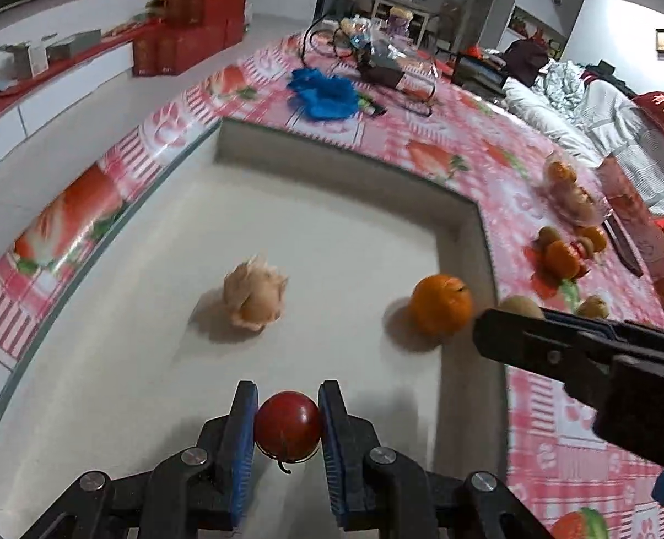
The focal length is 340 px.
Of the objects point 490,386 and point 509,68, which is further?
point 509,68

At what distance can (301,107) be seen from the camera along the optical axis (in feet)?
1.175

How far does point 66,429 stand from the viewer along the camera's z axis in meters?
0.104

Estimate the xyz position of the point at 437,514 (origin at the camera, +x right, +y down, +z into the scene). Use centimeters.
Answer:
(2.8, 5.7, 6.2)

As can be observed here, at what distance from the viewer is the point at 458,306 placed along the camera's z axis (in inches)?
6.86

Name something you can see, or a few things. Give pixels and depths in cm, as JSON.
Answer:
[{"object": "shallow white tray", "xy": [163, 273], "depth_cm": 17.1}, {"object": "pink strawberry-print cloth", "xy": [433, 119], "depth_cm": 44.6}, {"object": "orange", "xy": [440, 304], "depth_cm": 17.7}, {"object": "small red tomato", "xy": [288, 425], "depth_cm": 10.2}, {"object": "pale peeled citrus", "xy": [255, 292], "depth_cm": 15.0}]

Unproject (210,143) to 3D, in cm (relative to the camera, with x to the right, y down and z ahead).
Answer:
(-8.6, -9.5, 22.6)

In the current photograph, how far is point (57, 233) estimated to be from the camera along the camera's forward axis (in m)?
0.144

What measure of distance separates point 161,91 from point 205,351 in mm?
1893

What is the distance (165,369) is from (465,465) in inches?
6.23

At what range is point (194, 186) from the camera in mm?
215

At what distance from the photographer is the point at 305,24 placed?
3635 mm

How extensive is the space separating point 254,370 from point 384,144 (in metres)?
0.279

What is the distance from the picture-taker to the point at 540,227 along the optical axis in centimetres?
33.6

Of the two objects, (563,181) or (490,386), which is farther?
(563,181)

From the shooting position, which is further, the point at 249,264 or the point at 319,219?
the point at 319,219

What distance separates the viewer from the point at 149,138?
21.6cm

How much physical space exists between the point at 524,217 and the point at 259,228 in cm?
29.4
